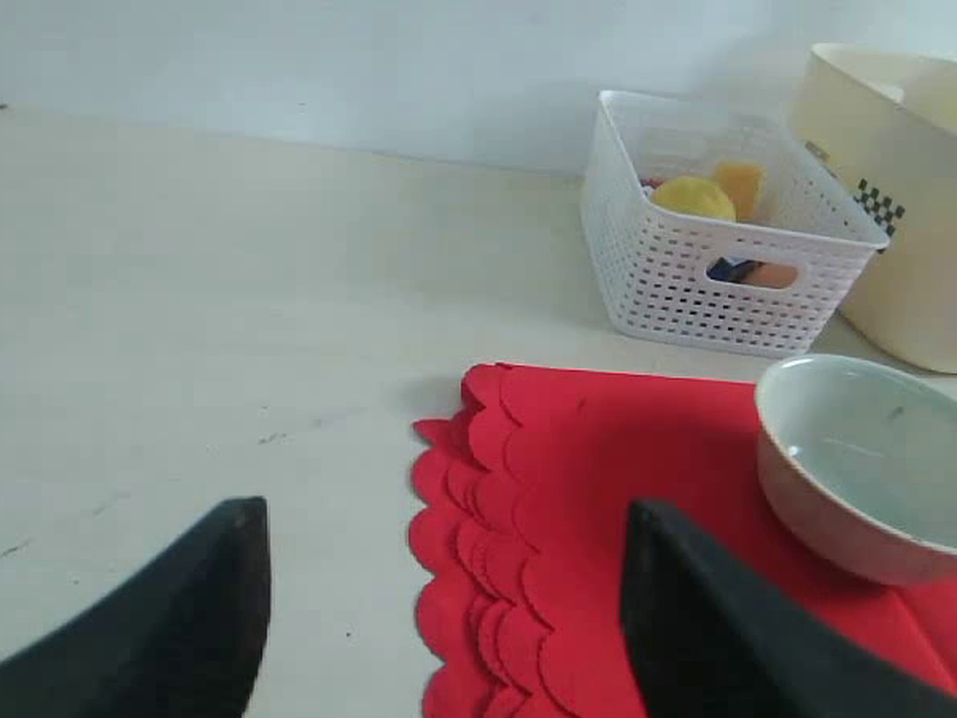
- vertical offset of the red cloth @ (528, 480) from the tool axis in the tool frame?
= 11.6 cm down
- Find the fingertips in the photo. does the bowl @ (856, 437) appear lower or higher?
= higher
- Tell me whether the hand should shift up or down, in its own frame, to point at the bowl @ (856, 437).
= down
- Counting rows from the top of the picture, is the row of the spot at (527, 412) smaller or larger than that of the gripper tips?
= smaller
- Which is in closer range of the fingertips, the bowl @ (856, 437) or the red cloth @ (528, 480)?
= red cloth
